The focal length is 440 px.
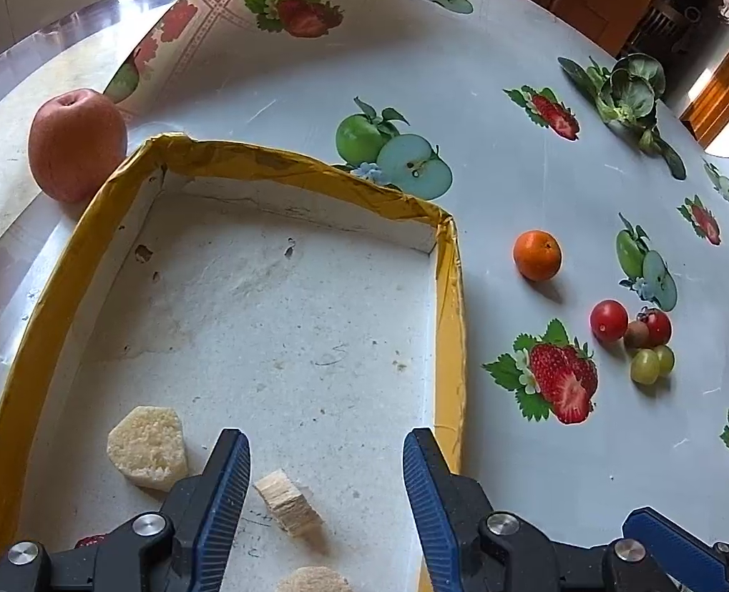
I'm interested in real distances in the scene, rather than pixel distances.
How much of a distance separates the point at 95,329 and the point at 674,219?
54.2 cm

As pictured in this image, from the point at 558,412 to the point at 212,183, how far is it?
256mm

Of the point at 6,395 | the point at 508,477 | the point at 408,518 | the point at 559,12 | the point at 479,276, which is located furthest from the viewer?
the point at 559,12

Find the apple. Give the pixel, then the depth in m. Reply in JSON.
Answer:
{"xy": [77, 143], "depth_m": 0.209}

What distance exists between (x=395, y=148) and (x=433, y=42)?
5.90 inches

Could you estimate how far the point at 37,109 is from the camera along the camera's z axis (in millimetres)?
319

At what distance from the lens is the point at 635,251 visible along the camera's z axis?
350 mm

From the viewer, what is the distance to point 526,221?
12.80 inches

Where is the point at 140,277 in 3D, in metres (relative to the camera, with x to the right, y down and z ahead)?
(-0.123, -0.012, 0.221)

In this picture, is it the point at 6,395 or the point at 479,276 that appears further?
the point at 479,276

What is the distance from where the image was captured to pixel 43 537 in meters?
0.139

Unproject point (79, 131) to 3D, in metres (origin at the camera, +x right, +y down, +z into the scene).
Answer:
(-0.164, -0.101, 0.207)

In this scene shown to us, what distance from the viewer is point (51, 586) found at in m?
0.052

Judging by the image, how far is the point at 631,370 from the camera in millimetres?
284

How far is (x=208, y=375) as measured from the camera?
207mm

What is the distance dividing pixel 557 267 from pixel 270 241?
0.194 meters

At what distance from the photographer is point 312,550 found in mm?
175

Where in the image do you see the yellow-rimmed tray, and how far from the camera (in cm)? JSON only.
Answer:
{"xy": [32, 364], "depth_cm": 14.7}

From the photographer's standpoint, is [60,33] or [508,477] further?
[60,33]
